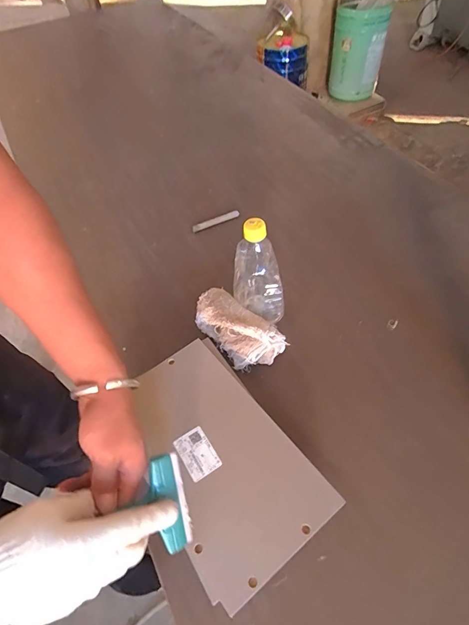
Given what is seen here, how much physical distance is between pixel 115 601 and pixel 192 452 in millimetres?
762

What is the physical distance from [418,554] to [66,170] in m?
1.03

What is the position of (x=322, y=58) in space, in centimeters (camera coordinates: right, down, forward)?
(47.0, -135.0, 198.8)

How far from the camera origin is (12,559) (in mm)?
254

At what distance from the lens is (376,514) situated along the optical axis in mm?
444

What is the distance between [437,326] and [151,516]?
1.736ft

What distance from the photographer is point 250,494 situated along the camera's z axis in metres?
0.42

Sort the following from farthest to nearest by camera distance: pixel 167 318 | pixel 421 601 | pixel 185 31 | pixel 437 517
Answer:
pixel 185 31 → pixel 167 318 → pixel 437 517 → pixel 421 601

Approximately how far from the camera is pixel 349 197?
822 mm

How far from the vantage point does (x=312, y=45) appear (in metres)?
1.89

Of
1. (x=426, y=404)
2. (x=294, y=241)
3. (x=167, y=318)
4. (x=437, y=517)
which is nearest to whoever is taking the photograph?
(x=437, y=517)

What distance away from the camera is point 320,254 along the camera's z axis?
2.361ft

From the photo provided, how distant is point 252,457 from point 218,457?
4.2 centimetres

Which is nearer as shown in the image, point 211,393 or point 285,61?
point 211,393

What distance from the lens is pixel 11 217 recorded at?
0.35 m

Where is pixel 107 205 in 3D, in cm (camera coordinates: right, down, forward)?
(-29.2, -24.3, 84.4)

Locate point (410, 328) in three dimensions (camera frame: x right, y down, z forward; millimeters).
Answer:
(298, 28, 604)

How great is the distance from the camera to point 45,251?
1.191 ft

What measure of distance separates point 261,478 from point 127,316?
0.36 m

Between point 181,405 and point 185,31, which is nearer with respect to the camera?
point 181,405

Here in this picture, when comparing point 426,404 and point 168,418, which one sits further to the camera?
point 426,404

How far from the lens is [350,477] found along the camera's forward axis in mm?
469

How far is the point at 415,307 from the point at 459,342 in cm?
9.0
